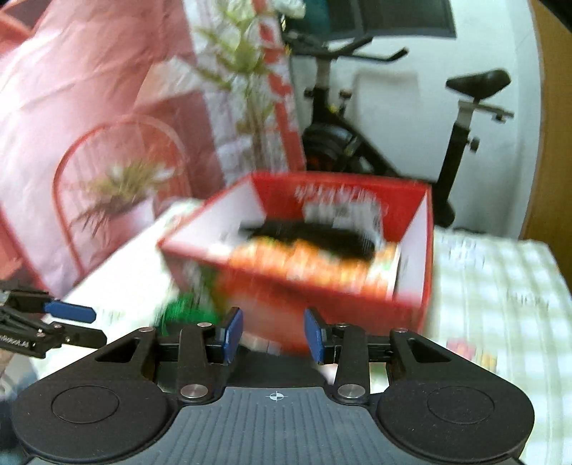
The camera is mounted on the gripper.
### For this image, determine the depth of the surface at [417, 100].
Roughly 935 mm.

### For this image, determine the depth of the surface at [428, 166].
Roughly 1068 mm.

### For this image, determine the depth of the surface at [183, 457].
Roughly 36 mm.

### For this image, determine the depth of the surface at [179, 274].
Roughly 323 mm.

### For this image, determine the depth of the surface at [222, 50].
Roughly 680 mm.

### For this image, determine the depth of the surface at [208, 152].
Roughly 795 mm.

